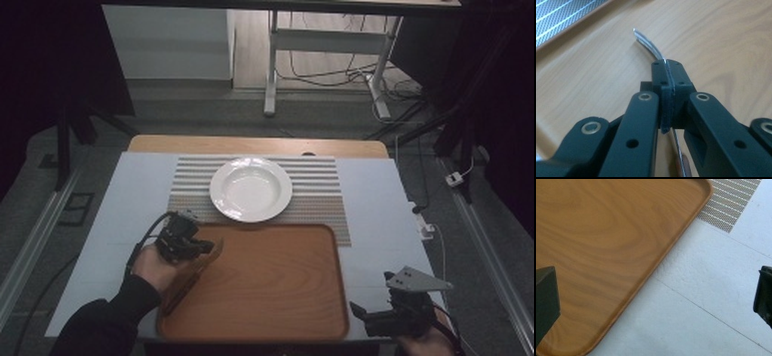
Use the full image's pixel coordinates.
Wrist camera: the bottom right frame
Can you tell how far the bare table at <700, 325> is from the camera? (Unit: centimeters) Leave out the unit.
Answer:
17.9
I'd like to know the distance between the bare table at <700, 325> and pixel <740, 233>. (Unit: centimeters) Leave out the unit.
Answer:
12.0
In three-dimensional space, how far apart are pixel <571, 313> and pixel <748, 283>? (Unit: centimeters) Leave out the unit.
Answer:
17.1
